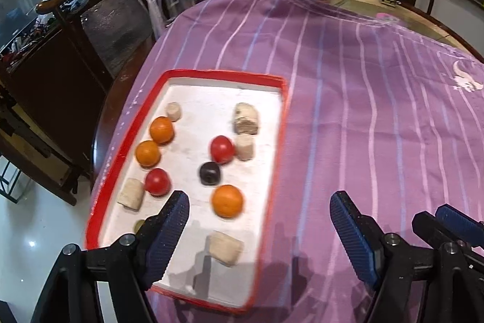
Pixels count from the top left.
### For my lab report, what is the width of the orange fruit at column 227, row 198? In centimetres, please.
3.3 centimetres

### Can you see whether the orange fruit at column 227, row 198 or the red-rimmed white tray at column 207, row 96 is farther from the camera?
the red-rimmed white tray

